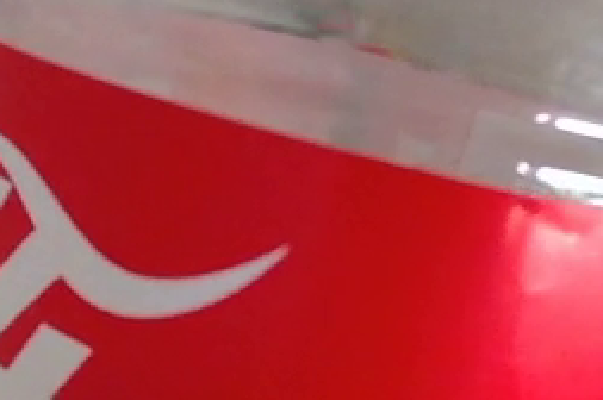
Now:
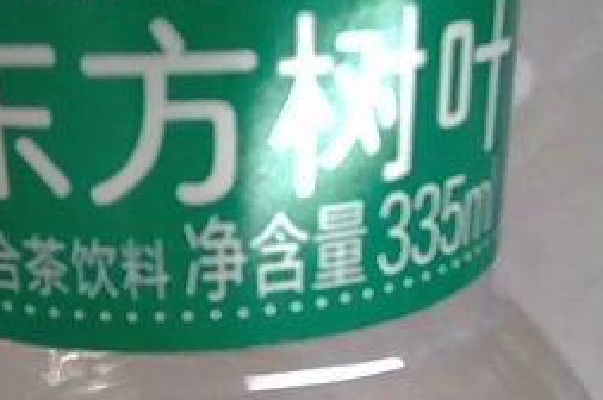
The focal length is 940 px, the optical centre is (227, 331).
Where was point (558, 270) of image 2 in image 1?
out of view
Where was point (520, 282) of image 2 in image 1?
out of view
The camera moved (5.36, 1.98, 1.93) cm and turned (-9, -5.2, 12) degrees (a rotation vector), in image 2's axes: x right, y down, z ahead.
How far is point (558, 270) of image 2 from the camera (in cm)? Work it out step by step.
In image 1: out of view, so can't triangulate
Estimated depth ≈ 42.7 cm
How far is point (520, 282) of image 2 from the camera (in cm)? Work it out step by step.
In image 1: out of view, so can't triangulate
Estimated depth ≈ 41.1 cm
